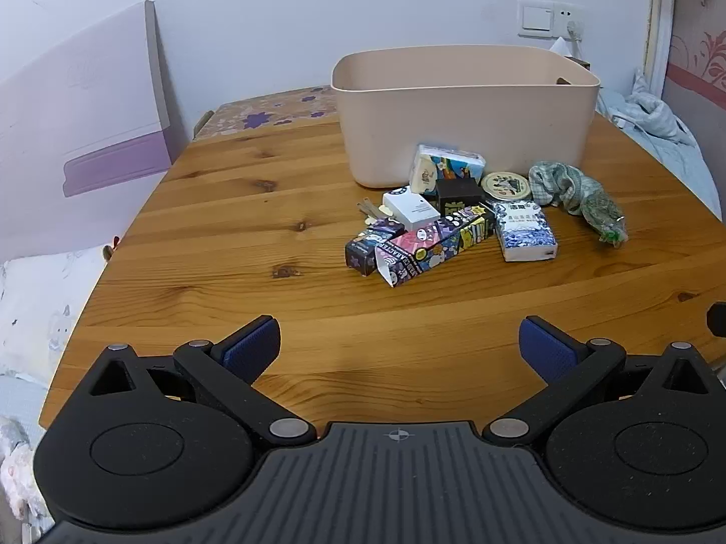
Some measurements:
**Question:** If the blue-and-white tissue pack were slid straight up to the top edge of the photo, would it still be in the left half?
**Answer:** no

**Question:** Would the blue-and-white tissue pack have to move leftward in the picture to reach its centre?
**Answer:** yes

